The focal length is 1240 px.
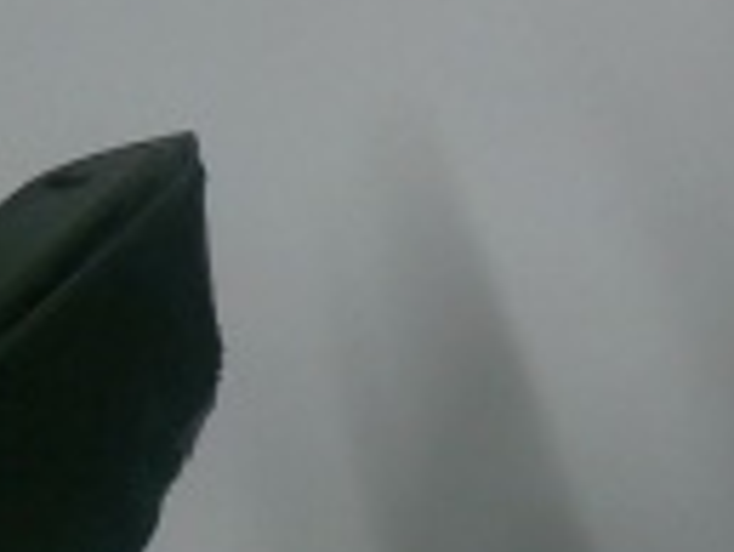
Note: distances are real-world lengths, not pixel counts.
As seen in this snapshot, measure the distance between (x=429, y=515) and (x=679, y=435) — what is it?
0.093 feet

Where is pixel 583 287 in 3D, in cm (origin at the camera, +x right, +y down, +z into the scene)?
(2.5, 0.1, 14.4)

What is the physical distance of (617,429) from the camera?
137 millimetres

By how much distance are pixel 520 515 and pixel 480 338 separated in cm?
2.1

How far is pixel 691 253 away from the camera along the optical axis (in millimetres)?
142

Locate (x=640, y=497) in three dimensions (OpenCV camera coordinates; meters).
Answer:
(0.030, 0.024, 0.133)

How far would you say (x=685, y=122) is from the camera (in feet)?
0.490

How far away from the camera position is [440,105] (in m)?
0.158

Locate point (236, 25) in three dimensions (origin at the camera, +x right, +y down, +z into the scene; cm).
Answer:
(-1.7, -3.4, 17.1)

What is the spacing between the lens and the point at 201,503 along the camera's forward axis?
0.476 feet

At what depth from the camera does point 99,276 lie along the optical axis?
7.9 cm

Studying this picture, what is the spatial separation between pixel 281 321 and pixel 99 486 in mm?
71

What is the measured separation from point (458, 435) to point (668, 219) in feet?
0.116

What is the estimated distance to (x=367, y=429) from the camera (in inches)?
5.66

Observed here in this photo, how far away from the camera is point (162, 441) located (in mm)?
88

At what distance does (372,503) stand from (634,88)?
5.9 centimetres

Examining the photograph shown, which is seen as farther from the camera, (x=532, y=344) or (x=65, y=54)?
(x=65, y=54)

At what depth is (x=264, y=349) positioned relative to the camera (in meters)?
0.151
